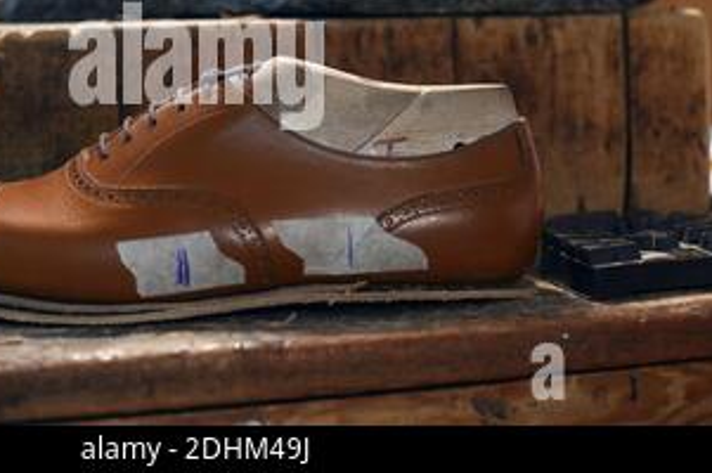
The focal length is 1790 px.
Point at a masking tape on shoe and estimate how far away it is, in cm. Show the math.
Pixel: (348, 247)
Edge pixels: (277, 235), (426, 258)
Apparent span = √((426 - 277)² + (258 - 235)²) = 151 px
Physical span ≈ 6.2 cm
Distance = focal length × physical span / apparent span = 1790 × 6.2 / 151 = 73.5 cm
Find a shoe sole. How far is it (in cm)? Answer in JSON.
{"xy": [152, 308], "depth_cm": 72.8}
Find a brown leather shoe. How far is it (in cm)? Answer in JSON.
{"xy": [225, 209], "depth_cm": 72.8}
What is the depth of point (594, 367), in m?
0.71
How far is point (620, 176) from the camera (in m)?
0.87
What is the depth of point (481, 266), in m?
0.74
